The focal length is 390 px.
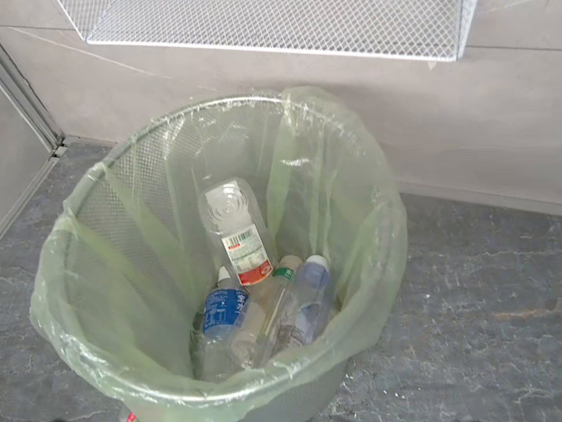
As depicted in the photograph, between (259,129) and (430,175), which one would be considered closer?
(259,129)

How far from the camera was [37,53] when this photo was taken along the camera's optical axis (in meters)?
0.67

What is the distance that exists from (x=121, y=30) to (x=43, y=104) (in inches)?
16.79

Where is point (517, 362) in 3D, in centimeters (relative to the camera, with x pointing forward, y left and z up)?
(48.0, -28.7, -17.2)

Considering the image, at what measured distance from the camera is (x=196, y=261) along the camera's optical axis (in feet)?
1.55

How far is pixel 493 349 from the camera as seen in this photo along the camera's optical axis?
0.49 metres

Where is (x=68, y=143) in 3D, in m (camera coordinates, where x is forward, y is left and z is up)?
(0.790, 0.436, 0.128)

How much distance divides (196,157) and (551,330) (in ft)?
1.56

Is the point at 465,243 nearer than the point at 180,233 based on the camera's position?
No

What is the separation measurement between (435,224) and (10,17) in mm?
744

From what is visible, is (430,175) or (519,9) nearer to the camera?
(519,9)

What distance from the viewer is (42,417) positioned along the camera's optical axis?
50.4cm

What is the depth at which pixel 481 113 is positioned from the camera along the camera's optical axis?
52.5 centimetres

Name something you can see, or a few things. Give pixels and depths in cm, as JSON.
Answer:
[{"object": "bin", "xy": [108, 287], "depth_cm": 33.4}]

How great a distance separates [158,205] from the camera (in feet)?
1.30

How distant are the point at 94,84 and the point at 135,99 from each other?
0.08 meters

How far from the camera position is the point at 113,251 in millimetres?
356

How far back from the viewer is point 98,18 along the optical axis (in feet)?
1.57
